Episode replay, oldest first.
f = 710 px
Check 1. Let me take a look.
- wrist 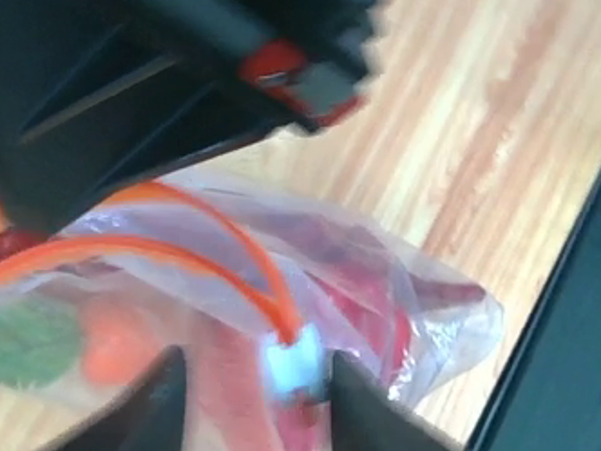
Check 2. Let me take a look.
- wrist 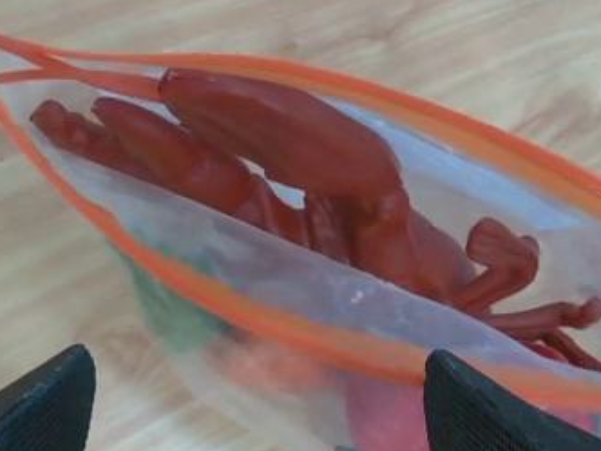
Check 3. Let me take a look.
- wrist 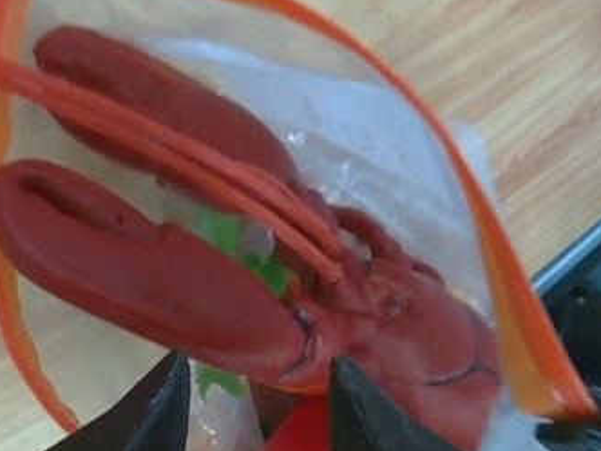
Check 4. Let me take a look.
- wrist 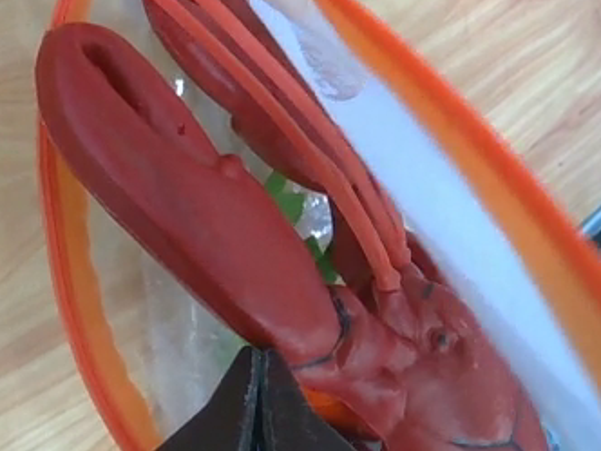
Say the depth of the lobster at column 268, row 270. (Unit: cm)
13.5

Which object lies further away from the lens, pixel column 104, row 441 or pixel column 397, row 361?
pixel column 104, row 441

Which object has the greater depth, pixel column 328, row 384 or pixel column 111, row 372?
pixel column 111, row 372

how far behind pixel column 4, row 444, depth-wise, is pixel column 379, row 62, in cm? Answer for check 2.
31.1

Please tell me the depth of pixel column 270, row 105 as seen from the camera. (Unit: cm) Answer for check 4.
14.5

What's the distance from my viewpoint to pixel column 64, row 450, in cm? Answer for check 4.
19.9

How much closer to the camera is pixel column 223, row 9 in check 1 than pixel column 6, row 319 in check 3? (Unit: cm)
12.0

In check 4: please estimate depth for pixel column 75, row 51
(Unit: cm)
13.1

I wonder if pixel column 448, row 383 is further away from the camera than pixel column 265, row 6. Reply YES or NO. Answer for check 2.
NO.

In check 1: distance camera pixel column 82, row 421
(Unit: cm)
35.0

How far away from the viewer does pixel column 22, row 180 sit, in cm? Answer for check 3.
14.8

